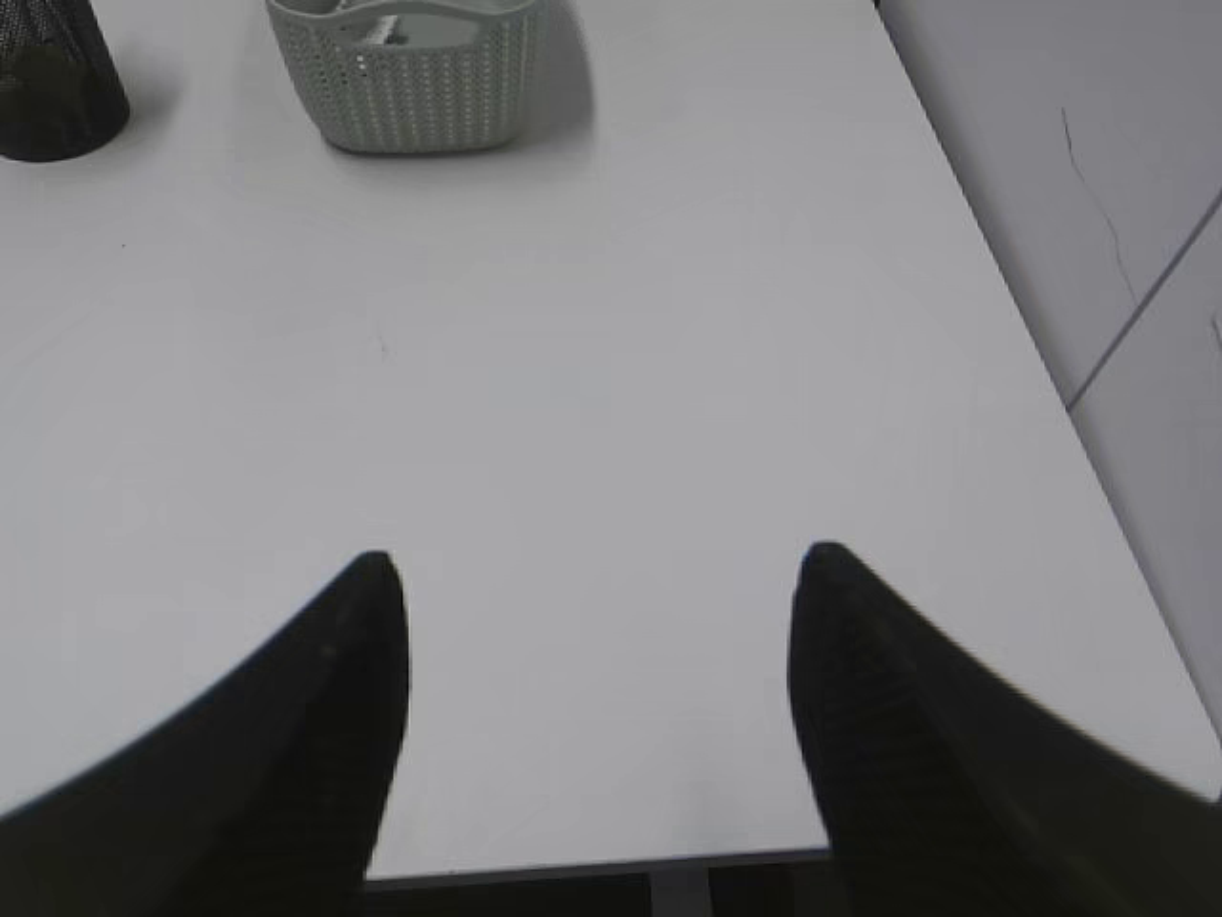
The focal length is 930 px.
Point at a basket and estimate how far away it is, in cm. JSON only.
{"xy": [411, 86], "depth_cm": 48.7}
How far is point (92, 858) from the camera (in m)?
0.061
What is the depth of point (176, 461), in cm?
39.9
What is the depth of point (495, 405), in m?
0.425
